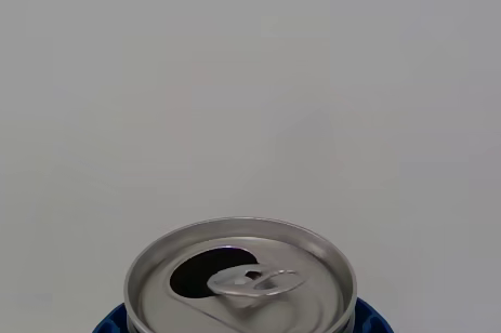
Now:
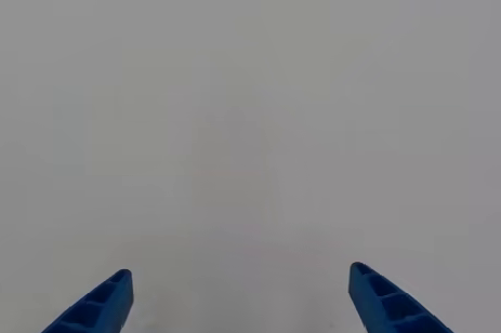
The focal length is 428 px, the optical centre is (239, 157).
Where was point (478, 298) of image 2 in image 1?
out of view
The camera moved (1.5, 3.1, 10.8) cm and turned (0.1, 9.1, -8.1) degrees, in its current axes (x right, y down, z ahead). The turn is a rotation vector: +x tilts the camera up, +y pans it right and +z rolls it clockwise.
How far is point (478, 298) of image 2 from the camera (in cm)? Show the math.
Same point in image 1: out of view, so can't triangulate
Depth by eye ≈ 23.4 cm
